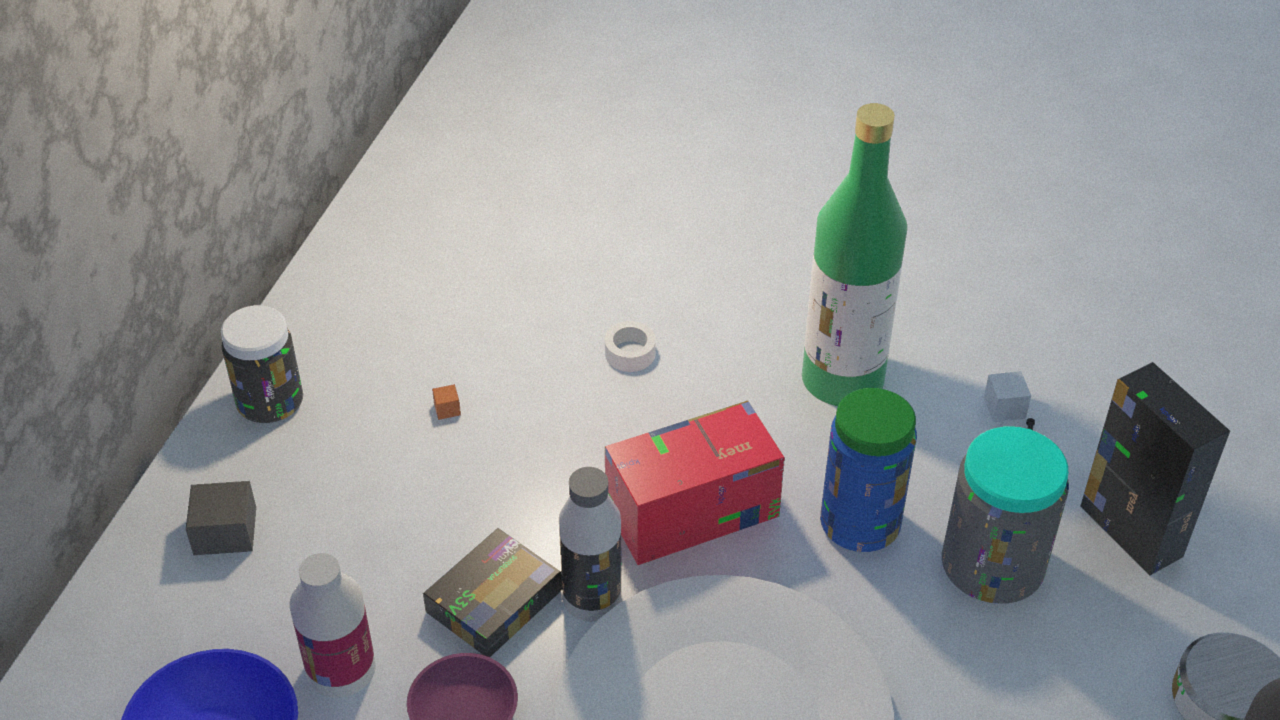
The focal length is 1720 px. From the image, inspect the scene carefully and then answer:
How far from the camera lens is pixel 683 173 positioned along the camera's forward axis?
5.823 feet

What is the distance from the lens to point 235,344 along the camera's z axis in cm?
146.6

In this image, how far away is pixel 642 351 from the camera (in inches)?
61.79

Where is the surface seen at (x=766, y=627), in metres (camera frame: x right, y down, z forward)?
(0.101, 0.213, 1.369)

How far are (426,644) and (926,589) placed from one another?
409mm

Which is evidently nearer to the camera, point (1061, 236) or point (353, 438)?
point (353, 438)

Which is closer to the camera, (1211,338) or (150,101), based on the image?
(150,101)

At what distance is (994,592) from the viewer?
4.528 feet

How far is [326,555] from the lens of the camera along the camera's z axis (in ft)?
4.166

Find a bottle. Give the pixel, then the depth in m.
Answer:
(856, 269), 1.427 m

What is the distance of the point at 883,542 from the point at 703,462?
0.166 m

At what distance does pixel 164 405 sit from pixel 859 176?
2.158 feet

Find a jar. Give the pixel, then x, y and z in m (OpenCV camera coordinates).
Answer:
(868, 469), at (0.180, 0.086, 1.351)

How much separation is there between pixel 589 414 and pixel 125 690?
0.460 m

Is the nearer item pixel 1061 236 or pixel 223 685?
pixel 223 685

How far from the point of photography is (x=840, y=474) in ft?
4.505

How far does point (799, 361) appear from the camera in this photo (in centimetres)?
158.7

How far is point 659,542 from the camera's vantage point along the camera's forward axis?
141.3cm

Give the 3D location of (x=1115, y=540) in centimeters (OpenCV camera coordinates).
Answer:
(39.9, 15.1, 144.0)
